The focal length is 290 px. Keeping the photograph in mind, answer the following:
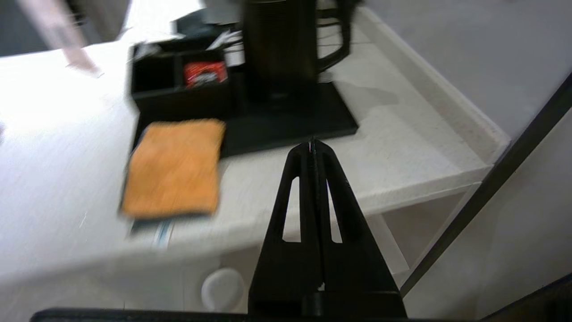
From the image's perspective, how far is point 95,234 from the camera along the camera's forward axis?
0.340 metres

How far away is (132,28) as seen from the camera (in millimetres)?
638

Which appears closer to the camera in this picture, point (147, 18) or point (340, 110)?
point (340, 110)

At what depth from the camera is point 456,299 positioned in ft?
1.974

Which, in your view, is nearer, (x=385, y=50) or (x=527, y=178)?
(x=527, y=178)

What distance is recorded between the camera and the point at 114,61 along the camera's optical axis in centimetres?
56.1

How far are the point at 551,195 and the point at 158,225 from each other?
486 millimetres

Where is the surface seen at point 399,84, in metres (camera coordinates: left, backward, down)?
(-0.202, -0.521, -0.142)

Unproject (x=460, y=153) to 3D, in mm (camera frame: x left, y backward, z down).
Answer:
(-254, -421, -14)

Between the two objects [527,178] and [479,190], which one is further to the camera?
[479,190]

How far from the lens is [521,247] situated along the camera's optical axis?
1.364 feet

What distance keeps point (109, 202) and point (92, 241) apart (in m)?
0.052

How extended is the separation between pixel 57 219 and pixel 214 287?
397 millimetres

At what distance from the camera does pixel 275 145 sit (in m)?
0.429

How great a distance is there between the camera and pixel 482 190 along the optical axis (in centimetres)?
44.5

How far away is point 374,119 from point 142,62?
38.3 centimetres

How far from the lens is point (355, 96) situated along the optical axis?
50.3 cm

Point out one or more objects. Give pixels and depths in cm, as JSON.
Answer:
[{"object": "kettle", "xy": [286, 44], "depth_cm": 42.0}]
